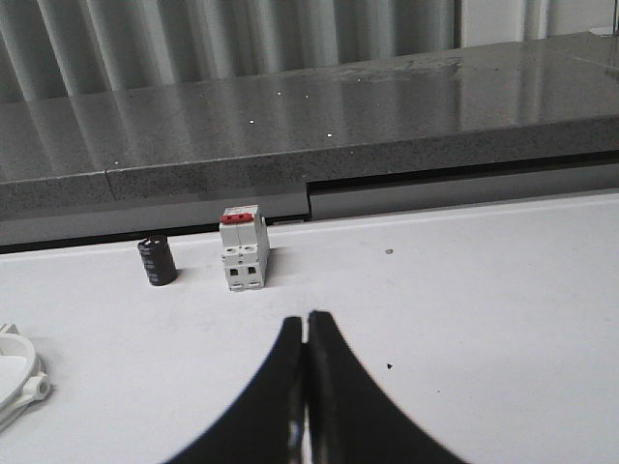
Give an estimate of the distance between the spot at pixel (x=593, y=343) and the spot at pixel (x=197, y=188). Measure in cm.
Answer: 41.9 centimeters
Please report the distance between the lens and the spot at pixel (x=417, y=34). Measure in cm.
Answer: 100.8 centimeters
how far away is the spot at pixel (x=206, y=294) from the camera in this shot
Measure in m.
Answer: 0.480 meters
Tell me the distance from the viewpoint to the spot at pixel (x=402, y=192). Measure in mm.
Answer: 580 millimeters
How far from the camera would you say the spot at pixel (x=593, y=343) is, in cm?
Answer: 35.4 centimeters
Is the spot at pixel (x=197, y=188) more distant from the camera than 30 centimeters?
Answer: Yes
